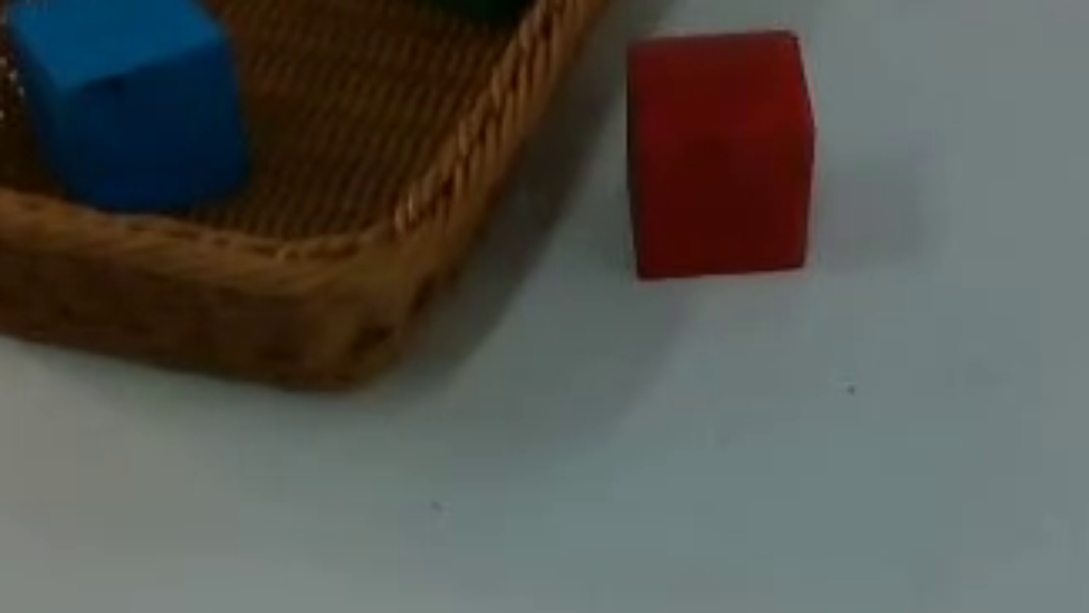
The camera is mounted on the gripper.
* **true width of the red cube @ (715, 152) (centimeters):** 5.0
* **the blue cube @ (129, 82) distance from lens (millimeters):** 569
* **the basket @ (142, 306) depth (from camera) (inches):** 21.6
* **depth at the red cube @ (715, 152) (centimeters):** 55.9
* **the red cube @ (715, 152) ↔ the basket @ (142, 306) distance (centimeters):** 16.1
